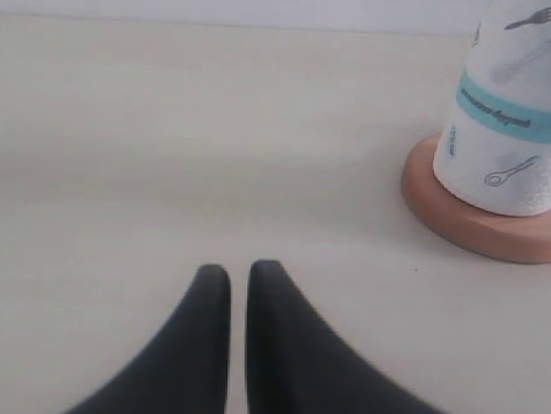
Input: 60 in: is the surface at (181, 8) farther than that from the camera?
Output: no
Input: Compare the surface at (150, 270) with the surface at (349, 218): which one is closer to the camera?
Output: The surface at (150, 270) is closest.
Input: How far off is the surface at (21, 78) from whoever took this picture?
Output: Estimated at 21.1 in.
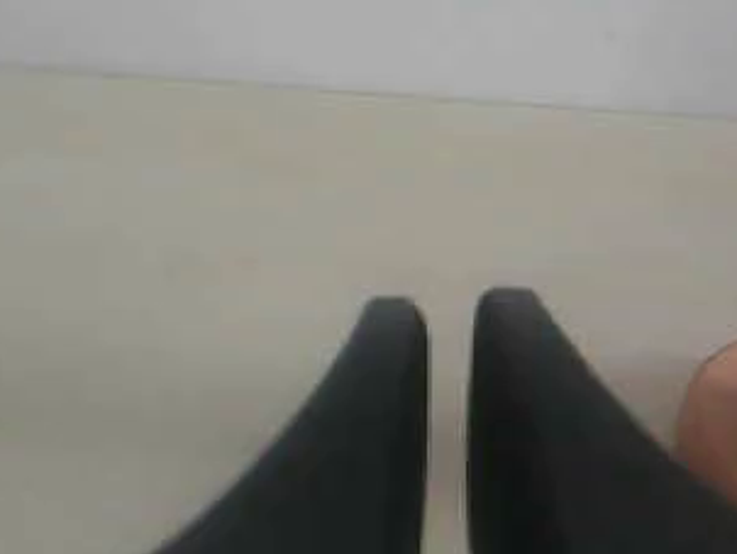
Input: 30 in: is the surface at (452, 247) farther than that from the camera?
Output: no
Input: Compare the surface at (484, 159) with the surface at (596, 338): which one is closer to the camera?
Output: The surface at (596, 338) is closest.
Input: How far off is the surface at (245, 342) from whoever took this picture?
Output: Estimated at 19.5 in.
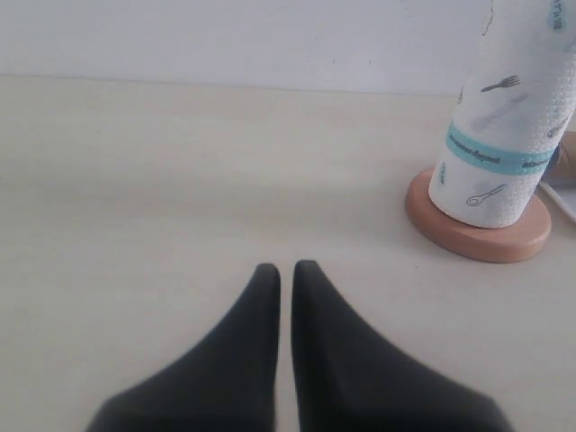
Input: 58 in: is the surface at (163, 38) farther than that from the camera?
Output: no
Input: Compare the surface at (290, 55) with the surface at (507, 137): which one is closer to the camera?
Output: The surface at (507, 137) is closest.
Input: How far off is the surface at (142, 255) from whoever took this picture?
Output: Estimated at 14.7 in.
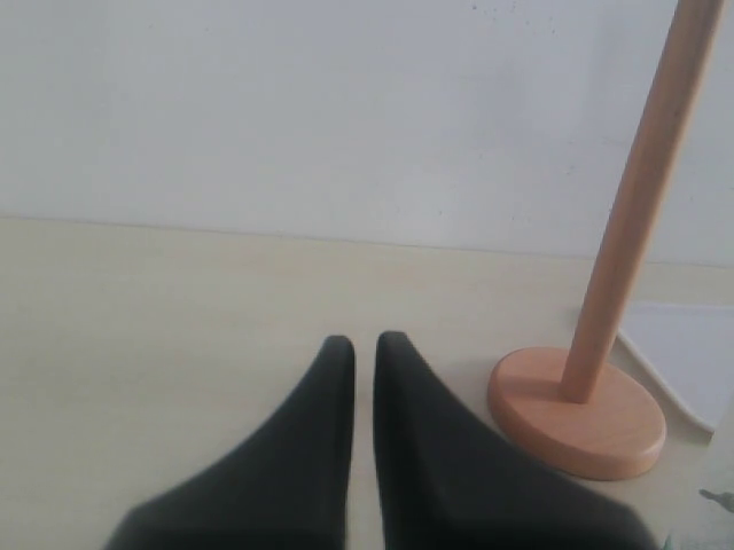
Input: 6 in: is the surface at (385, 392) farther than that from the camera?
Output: no
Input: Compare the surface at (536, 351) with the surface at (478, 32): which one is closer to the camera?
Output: The surface at (536, 351) is closest.
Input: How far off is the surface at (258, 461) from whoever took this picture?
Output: Estimated at 2.7 in.
